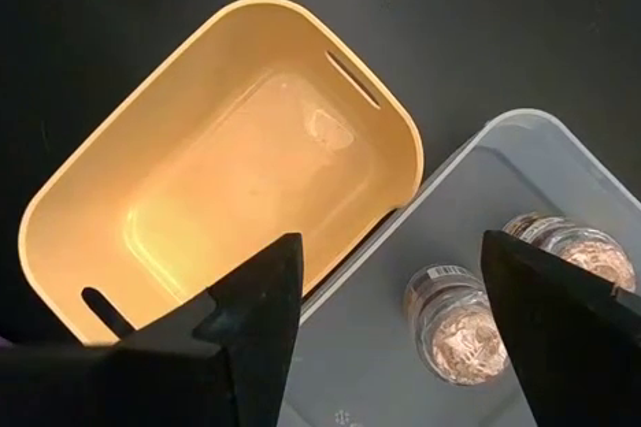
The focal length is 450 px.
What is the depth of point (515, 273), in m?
0.089
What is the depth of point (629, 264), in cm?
16.8
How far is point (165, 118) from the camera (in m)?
0.200
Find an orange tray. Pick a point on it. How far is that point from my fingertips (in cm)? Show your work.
Where the fingertips would meet: pixel (390, 257), depth ≈ 10.9 cm
Orange tray: pixel (223, 169), depth ≈ 23.4 cm
Ahead = object depth − fingertip depth = 23.4 − 10.9 = 12.5 cm
Right of the fingertips ≈ -7.5 cm
Down from the fingertips ≈ -2.5 cm
Distance = √(ahead² + right² + down²) = √(12.5² + (-7.5)² + (-2.5)²) = 14.8 cm
